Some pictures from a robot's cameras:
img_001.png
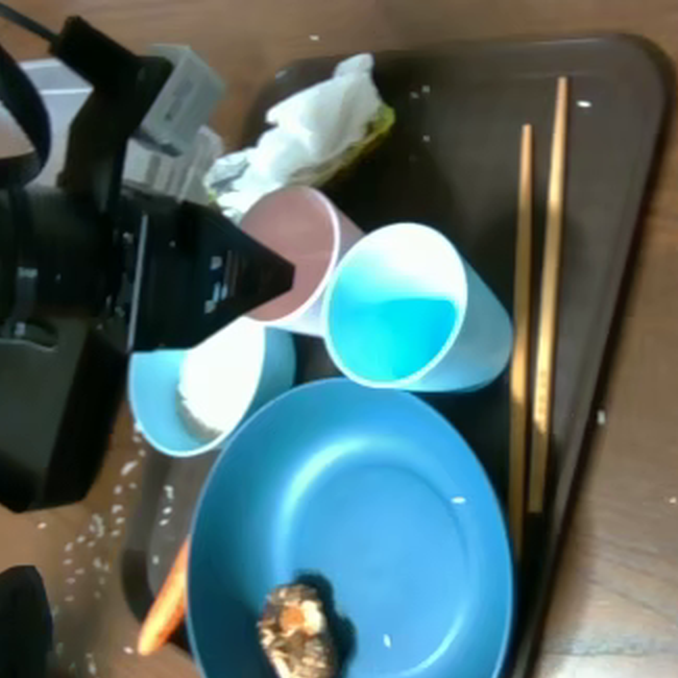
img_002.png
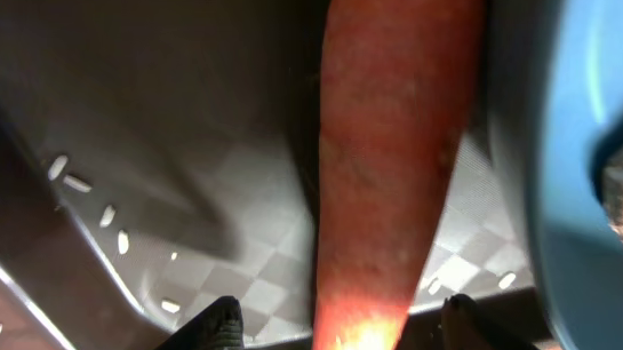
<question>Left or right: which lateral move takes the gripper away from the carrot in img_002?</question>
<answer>Left.</answer>
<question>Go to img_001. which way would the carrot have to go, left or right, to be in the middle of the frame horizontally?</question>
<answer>Right.</answer>
